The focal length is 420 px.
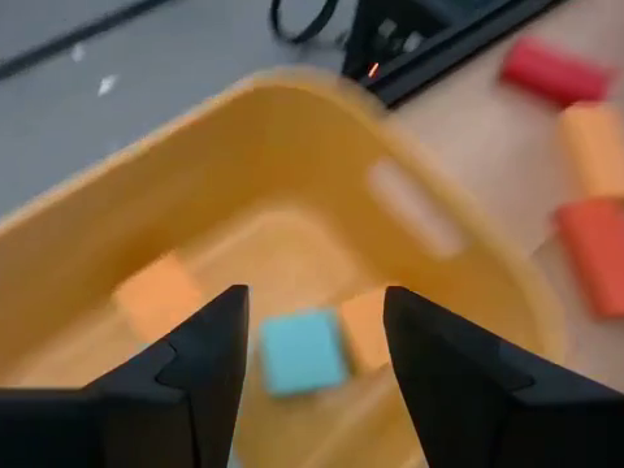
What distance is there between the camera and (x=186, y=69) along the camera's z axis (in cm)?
128.9

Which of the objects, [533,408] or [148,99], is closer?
[533,408]

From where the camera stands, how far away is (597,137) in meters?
0.253

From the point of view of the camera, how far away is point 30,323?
0.543 ft

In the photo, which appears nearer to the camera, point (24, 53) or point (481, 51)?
point (481, 51)

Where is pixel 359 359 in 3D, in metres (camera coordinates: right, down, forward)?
(0.019, 0.050, 0.171)

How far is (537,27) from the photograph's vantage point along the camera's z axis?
0.304 m

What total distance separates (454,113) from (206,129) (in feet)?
0.562

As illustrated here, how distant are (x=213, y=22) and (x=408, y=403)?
1525 mm

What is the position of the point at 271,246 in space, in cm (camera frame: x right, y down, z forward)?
(-2.1, 0.6, 21.4)

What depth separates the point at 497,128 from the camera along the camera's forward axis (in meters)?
0.265

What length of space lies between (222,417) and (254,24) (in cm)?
151.6

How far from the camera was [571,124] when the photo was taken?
0.259 m

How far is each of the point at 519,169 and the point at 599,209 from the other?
45 millimetres

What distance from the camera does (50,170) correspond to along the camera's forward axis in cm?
110.5

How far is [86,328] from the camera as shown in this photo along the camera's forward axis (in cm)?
18.7

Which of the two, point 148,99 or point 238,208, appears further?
point 148,99

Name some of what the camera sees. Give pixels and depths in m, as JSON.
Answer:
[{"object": "light blue block", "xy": [303, 351], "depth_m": 0.168}]
